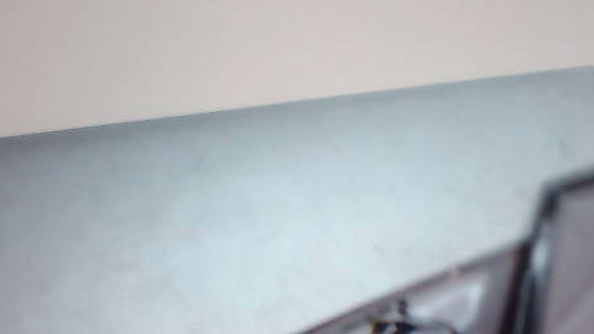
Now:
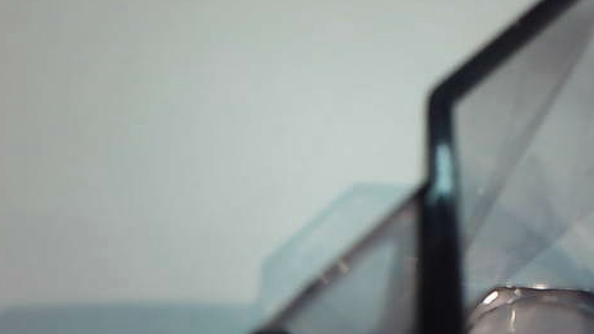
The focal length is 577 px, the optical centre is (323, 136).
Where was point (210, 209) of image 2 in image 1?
out of view
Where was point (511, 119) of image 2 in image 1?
out of view
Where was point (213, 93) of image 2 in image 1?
out of view
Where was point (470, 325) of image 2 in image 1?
out of view
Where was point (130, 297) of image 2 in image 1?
out of view
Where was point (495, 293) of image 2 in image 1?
out of view
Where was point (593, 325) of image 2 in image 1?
out of view
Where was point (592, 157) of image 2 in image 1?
out of view
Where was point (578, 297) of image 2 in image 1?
out of view
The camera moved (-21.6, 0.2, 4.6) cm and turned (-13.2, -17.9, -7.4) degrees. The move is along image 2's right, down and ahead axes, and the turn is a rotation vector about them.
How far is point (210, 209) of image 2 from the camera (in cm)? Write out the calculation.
In image 1: out of view, so can't triangulate
Estimated depth ~ 15.6 cm
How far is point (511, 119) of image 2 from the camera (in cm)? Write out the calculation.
In image 1: out of view, so can't triangulate
Estimated depth ~ 16.5 cm
